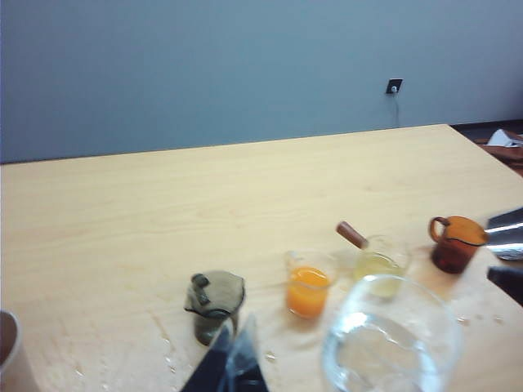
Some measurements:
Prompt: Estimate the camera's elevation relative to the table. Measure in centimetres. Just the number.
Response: 37.9

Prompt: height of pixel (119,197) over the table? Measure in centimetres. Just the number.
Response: 0.0

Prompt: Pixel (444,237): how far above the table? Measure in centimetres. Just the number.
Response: 4.8

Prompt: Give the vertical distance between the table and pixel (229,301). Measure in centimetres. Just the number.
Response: 2.5

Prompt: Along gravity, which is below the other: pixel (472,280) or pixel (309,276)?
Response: pixel (472,280)

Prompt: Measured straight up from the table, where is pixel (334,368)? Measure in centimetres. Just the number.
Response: 15.4

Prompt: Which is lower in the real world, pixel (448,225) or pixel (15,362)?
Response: pixel (448,225)

